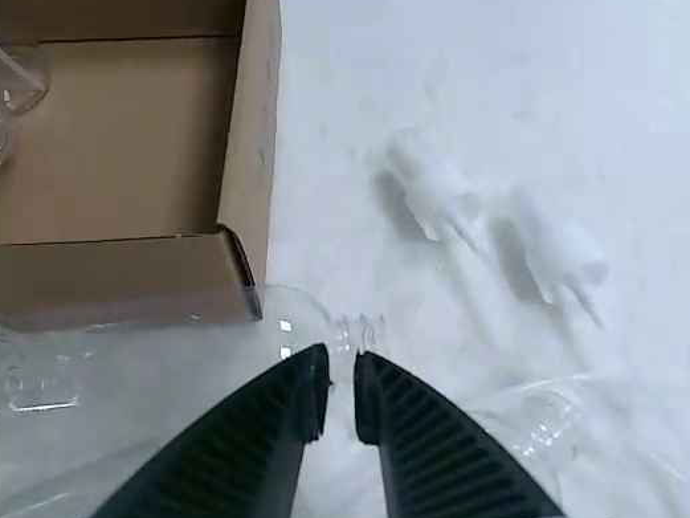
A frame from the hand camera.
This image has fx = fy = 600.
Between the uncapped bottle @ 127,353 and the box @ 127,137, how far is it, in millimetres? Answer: Around 103 mm.
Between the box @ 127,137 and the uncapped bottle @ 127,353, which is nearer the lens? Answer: Looks like the uncapped bottle.
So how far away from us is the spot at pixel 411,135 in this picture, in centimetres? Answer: Roughly 25.3 cm from the viewpoint.
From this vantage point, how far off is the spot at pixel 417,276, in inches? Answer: The spot at pixel 417,276 sits about 8.8 in away.
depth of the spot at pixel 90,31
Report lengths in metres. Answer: The camera is 0.291 m from the spot at pixel 90,31.
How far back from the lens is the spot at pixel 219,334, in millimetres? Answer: 211 mm from the camera.
